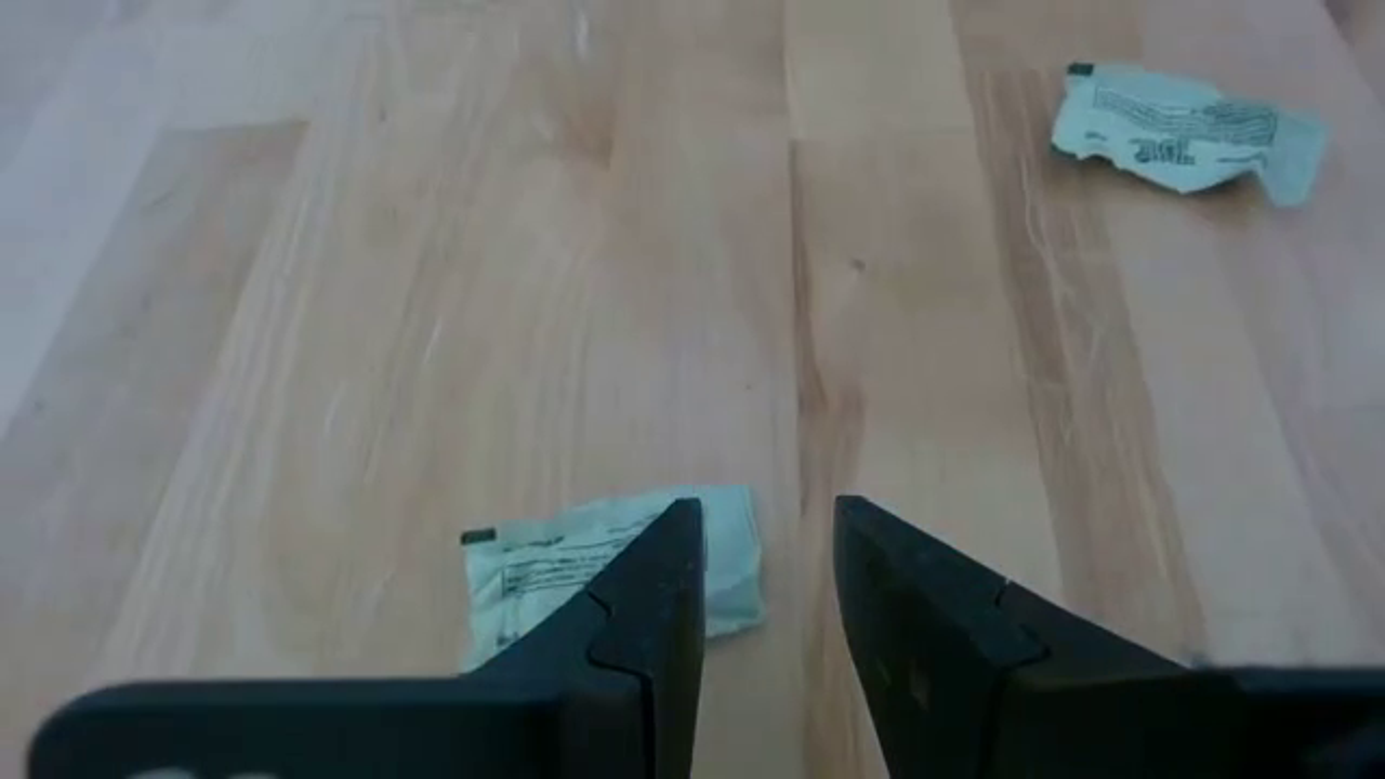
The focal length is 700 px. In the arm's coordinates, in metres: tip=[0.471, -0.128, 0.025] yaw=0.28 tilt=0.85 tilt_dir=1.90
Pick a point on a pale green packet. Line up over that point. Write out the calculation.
Pale green packet: pixel (1191, 137)
Going straight down, the gripper lands at: (760, 561)
Offset right in the image ≈ 0.106 m
Offset up in the image ≈ 0.097 m
Image right, in the arm's axes = (cos(yaw), sin(yaw)) = (cos(0.28), sin(0.28)) = (0.961, 0.276)
Image up, in the arm's axes = (-sin(yaw), cos(yaw)) = (-0.276, 0.961)
Move = offset right * image right + offset up * image up = 0.106 * (0.961, 0.276) + 0.097 * (-0.276, 0.961) = (0.075, 0.122) m
Target = tip + move = (0.471, -0.128) + (0.075, 0.122) = (0.546, -0.006) m
Length of the move = sqrt(0.075^2 + 0.122^2) = 0.143 m
Lined up to begin with (within 0.02 m)? 0.143 >= 0.02, so no
